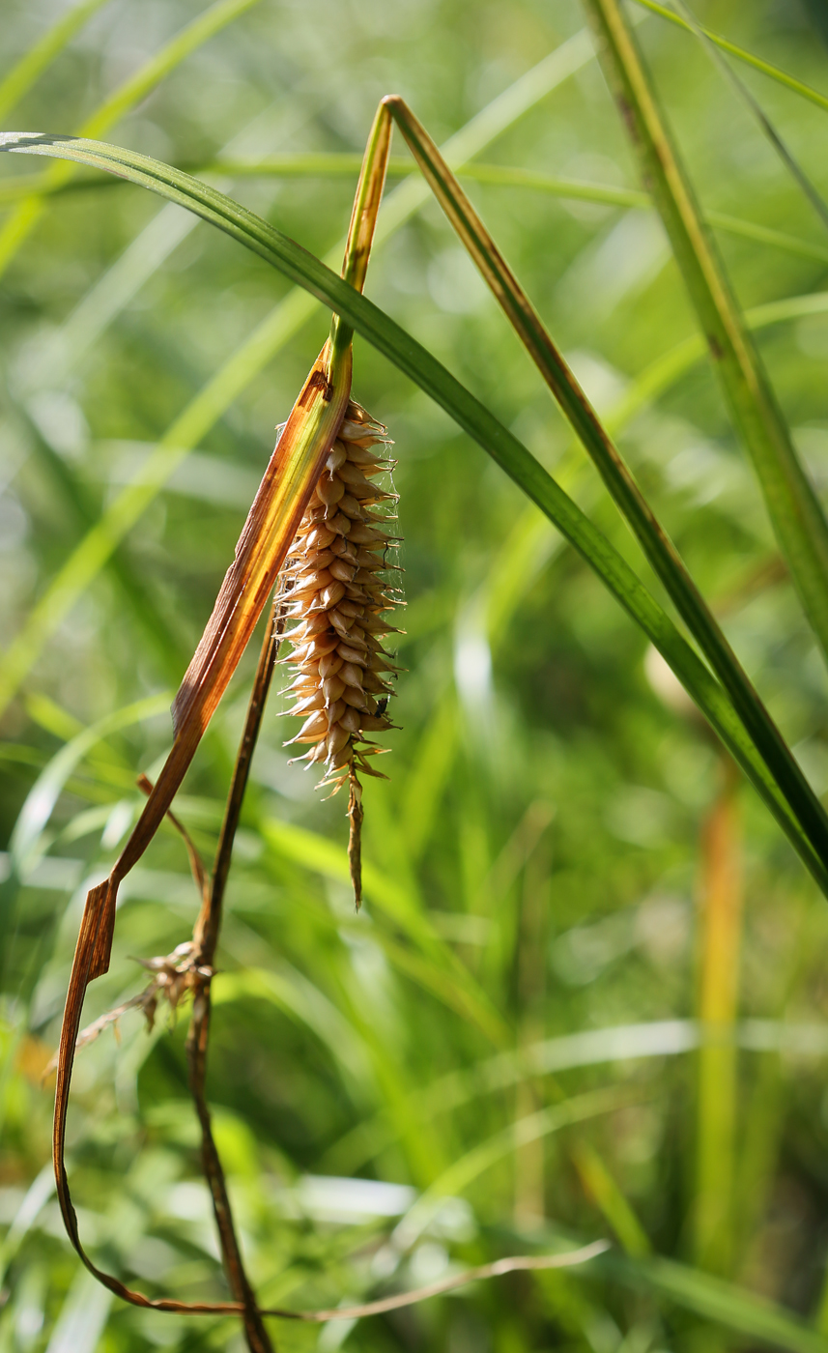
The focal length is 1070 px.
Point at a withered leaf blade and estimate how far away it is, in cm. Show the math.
Position in the image: (236, 608)
Edge pixels: (90, 981), (349, 348)
Apparent size = sqrt((349 - 90)**2 + (981 - 348)**2) = 684 px
Physical size ~ 7.6 cm
Depth = focal length * physical size / apparent size = 1070 * 7.6 / 684 = 11.9 cm
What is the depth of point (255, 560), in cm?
11.9
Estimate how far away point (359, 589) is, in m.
0.124
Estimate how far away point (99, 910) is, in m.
0.121
